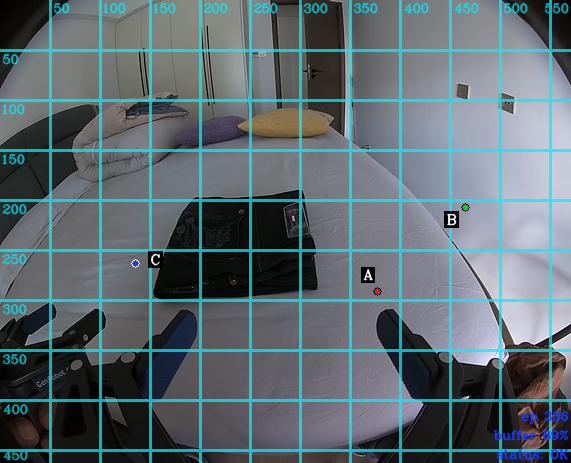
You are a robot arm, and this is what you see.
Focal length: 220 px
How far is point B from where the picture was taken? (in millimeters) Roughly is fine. 1022
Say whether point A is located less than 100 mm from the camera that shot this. no
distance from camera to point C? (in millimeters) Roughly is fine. 361
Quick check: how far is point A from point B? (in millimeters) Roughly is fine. 1291
